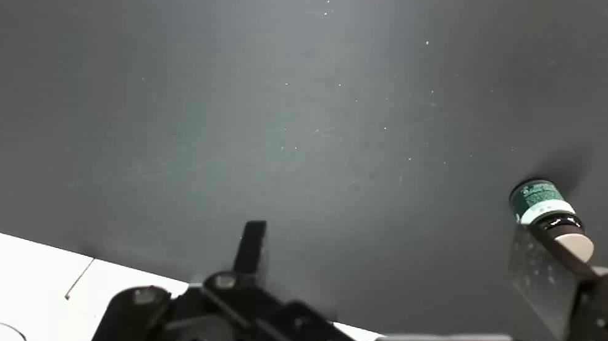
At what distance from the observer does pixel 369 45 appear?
0.532 m

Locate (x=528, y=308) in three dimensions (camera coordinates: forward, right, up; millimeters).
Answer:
(719, 362, -222)

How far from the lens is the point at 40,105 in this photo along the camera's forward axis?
0.611 meters

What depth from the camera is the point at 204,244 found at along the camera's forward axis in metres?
0.715

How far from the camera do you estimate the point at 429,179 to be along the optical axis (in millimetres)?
616

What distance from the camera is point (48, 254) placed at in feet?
2.479

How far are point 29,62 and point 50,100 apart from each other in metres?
0.051

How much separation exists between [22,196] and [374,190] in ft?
1.744

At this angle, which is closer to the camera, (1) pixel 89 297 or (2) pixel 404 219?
(2) pixel 404 219

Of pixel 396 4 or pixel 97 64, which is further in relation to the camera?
pixel 97 64

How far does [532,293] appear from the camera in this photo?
14.3 cm

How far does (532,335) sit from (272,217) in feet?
1.596

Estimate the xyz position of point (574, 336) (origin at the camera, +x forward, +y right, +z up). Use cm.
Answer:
(8.8, 5.3, -3.3)

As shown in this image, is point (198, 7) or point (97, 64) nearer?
point (198, 7)

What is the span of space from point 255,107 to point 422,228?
29.7 centimetres

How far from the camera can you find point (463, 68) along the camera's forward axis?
0.536m

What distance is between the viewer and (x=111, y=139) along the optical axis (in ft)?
2.063

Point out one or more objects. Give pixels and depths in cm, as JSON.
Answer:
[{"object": "pill bottle", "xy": [541, 201], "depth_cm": 55.4}]
